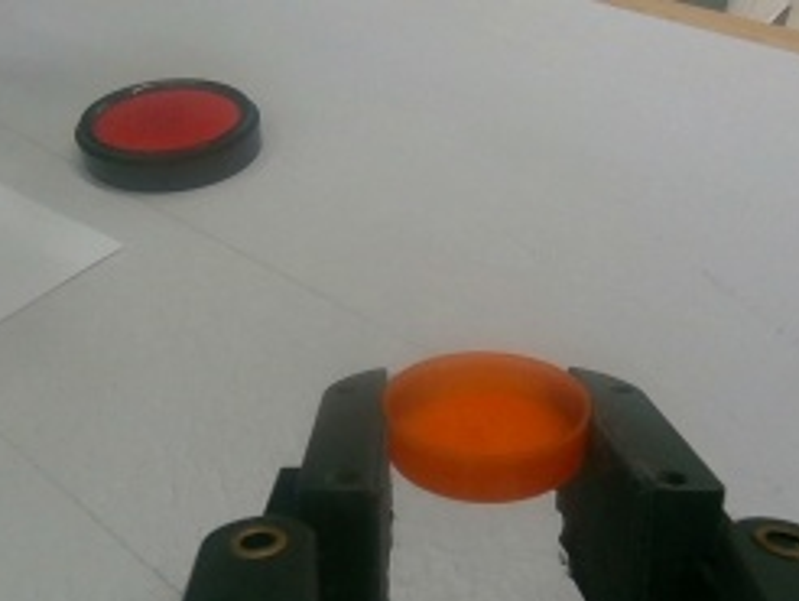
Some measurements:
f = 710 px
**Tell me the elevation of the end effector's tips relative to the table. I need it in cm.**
5.2 cm.

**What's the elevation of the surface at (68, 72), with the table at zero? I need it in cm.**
0.0 cm.

